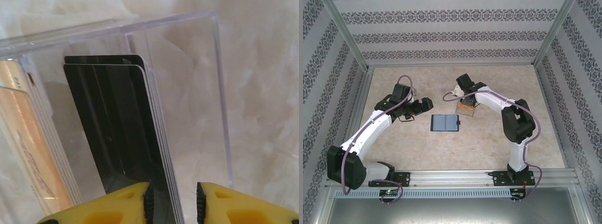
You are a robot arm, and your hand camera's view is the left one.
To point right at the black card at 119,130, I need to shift 0.9 in left and 0.7 in up.
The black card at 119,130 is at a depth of 4.0 in.
